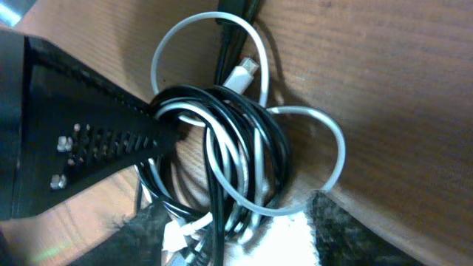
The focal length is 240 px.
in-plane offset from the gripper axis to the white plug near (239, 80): right by 0.2 cm; up by 4.3 cm
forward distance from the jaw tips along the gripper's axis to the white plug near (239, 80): 5.6 cm
